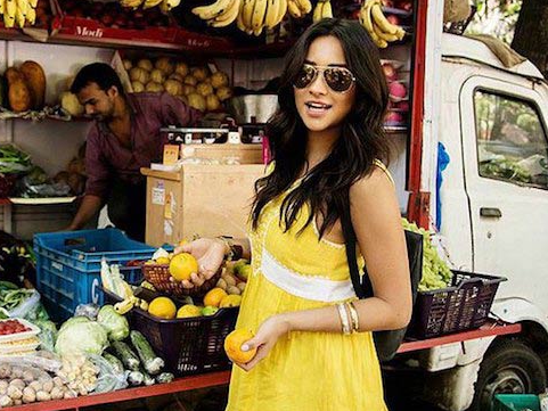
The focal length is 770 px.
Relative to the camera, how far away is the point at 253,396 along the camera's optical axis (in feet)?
8.05

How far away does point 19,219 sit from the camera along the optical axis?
19.0 feet

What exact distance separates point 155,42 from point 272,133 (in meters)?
3.68

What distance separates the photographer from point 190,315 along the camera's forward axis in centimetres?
302

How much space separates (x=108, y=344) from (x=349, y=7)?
2839mm

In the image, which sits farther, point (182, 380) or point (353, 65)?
point (182, 380)

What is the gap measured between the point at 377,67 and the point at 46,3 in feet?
12.4

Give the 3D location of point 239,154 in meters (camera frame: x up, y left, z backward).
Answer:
(0.30, 0.20, -4.47)

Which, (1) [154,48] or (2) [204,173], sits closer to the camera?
(2) [204,173]

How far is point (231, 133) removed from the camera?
4.55m

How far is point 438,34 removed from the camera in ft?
14.3

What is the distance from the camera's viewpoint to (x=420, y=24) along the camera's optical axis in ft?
14.1

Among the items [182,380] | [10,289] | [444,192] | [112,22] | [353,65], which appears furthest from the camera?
[112,22]

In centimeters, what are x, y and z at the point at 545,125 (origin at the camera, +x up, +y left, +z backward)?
(52, -176, -507)

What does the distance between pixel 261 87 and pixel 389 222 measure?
176 inches

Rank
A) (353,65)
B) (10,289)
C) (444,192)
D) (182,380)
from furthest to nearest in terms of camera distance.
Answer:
1. (444,192)
2. (10,289)
3. (182,380)
4. (353,65)

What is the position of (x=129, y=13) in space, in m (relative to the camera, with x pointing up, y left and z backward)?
(1.46, 1.10, -5.78)

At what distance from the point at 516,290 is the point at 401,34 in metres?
1.72

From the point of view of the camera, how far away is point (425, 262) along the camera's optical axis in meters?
3.96

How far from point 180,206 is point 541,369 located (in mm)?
2685

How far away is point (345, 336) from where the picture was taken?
2378 mm

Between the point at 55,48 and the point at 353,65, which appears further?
the point at 55,48

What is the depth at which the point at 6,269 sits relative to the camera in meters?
4.62
